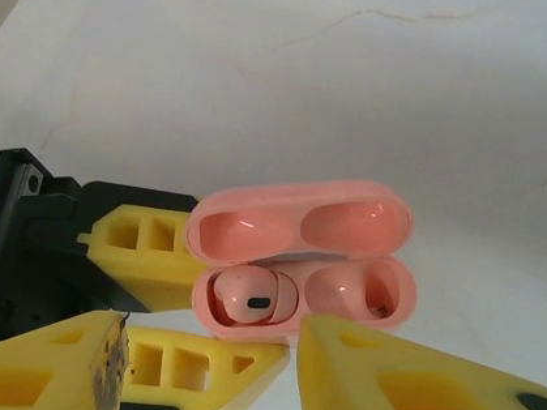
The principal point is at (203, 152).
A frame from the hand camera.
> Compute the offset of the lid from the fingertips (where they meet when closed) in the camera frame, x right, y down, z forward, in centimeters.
(3.9, -1.6, 4.4)
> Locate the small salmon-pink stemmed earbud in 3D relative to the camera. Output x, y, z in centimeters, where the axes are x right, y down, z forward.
(1.3, 3.8, 13.8)
